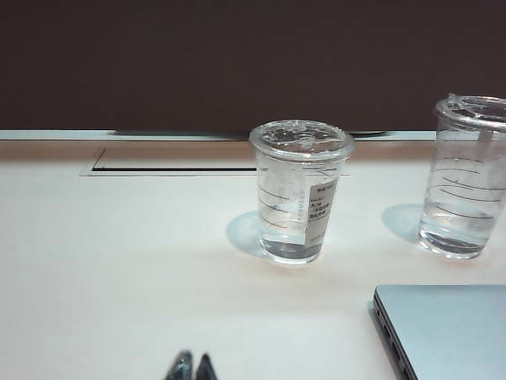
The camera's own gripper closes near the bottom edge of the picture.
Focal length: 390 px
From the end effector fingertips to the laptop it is 10.6 inches.
